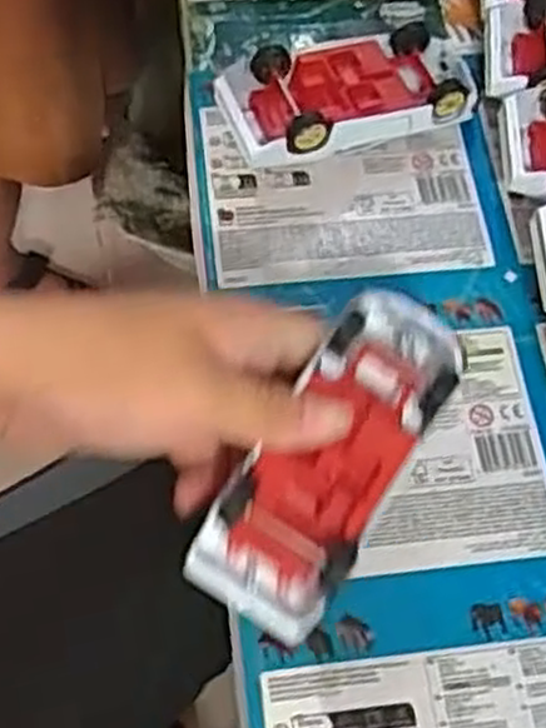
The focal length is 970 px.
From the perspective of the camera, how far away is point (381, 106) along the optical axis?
46.2 centimetres

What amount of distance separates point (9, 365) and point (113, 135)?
2.334 feet

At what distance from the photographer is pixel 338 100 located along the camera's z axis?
0.473 m

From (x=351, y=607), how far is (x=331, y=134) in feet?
0.723

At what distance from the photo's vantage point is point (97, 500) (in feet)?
1.781

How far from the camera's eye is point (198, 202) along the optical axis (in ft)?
1.557

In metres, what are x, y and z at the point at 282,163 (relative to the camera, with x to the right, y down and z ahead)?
(0.005, -0.096, 0.460)

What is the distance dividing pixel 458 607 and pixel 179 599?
0.246m

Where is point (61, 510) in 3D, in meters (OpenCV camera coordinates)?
(-0.115, 0.080, 0.533)

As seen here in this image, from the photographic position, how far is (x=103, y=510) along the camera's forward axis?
547 mm

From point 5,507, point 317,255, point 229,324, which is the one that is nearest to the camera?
point 229,324

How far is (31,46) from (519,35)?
1.043ft

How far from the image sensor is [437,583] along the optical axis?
15.72 inches

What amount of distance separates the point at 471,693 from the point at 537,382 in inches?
5.66

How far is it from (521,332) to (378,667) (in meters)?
0.170

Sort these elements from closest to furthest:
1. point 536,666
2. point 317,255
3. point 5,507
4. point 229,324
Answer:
point 229,324
point 536,666
point 317,255
point 5,507

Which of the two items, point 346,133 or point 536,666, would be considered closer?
point 536,666

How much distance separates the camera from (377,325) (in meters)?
0.378

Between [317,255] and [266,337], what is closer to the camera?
[266,337]

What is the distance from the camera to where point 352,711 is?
375 millimetres

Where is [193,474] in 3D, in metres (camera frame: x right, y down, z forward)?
(-0.032, 0.044, 0.387)

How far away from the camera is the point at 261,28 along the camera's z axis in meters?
0.530

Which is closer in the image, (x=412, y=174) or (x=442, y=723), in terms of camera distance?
(x=442, y=723)
